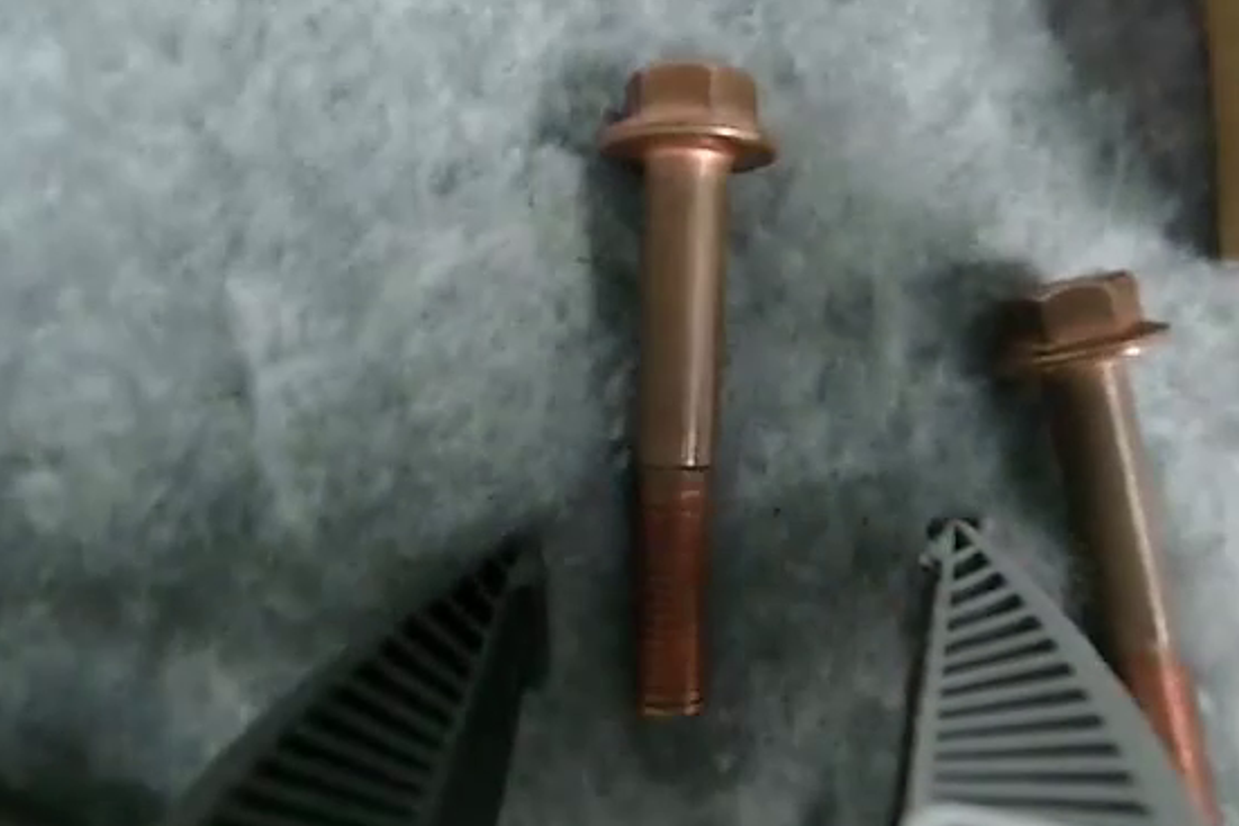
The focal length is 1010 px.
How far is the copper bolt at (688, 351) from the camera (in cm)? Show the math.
True size ~ 8.1 cm
Edge pixels: (688, 64), (688, 714)
Size in the image = 714 - 64 = 650 px
Depth = focal length * true size / size in the image = 1010 * 8.1 / 650 = 12.6 cm
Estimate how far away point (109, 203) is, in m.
0.126
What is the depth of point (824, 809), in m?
0.130
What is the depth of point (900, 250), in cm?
14.0
